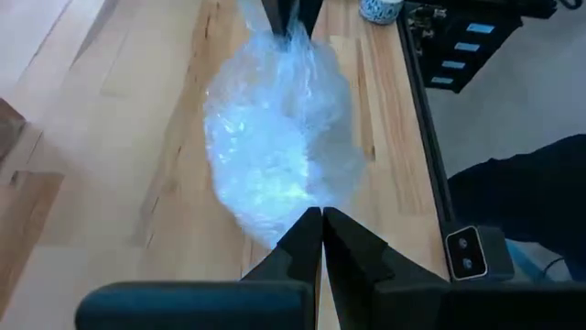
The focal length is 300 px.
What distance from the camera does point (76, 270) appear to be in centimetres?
26.9

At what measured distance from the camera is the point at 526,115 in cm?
141.2

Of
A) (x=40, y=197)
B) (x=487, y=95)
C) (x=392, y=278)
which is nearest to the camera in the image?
(x=392, y=278)

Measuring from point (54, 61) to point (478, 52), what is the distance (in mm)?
666

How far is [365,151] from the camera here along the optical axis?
36.7cm

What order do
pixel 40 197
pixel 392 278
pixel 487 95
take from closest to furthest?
1. pixel 392 278
2. pixel 40 197
3. pixel 487 95

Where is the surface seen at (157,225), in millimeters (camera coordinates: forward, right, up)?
(296, -139, -58)

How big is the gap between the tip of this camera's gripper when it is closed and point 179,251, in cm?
22.5

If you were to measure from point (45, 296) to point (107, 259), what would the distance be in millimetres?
53

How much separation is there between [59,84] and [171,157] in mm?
178

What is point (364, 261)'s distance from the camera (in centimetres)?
6.6

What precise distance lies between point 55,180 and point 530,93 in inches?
75.00

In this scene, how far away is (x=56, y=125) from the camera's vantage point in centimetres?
33.5

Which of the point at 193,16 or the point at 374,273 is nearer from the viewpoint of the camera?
the point at 374,273

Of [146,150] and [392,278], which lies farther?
[146,150]

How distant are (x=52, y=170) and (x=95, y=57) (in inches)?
6.59

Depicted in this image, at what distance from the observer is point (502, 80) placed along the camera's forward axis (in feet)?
4.977

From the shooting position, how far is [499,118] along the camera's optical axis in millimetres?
1383

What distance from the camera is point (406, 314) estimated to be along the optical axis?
0.045 metres

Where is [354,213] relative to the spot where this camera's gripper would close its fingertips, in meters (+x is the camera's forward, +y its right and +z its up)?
(0.216, 0.055, -0.030)

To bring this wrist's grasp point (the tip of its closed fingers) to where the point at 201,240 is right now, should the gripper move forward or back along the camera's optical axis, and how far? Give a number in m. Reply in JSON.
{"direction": "forward", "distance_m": 0.184}

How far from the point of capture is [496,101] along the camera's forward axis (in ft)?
4.720

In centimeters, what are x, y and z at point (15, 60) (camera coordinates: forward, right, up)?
(36.9, -35.2, 13.6)

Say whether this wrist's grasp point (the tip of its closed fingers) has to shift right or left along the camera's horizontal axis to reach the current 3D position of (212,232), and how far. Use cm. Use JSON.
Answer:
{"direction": "left", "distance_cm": 9.3}

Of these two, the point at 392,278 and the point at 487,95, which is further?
the point at 487,95

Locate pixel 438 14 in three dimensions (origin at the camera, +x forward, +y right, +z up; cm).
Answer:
(47.9, 23.3, 25.1)

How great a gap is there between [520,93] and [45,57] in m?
1.842
